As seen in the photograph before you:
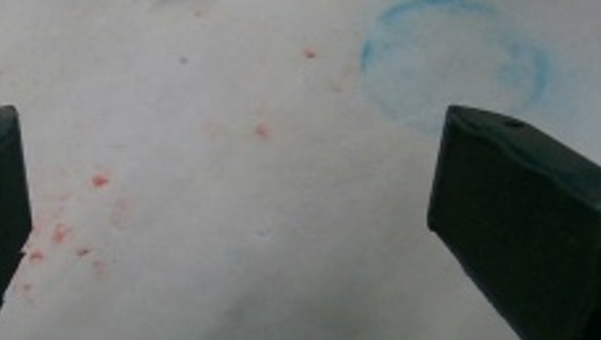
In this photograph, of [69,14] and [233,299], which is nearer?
[233,299]

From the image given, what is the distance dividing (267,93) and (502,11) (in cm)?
6.7

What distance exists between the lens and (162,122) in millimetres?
159

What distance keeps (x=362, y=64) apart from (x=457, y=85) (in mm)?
25

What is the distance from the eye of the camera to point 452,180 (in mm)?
102

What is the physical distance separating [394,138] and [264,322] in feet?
0.185

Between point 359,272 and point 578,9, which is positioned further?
point 578,9

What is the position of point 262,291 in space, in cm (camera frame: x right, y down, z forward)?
(-0.9, 2.7, 12.9)

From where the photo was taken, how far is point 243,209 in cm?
14.1

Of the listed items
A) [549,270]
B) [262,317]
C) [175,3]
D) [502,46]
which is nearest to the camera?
[549,270]

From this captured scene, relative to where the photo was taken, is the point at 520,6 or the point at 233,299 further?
the point at 520,6

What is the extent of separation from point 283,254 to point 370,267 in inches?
0.77

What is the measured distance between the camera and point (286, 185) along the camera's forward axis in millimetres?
144

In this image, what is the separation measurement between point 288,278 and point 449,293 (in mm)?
34

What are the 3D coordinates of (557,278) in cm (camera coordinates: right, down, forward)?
(3.3, 1.4, 8.2)

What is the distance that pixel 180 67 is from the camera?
0.170 meters

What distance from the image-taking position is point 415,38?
0.166 meters

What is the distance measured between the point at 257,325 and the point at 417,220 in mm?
43

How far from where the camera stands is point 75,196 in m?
0.147

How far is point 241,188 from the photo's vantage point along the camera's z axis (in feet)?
0.474

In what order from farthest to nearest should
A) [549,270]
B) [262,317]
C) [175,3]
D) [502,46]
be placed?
1. [175,3]
2. [502,46]
3. [262,317]
4. [549,270]

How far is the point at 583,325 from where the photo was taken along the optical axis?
0.079m

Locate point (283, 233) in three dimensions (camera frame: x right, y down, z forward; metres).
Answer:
(-0.005, 0.015, 0.137)
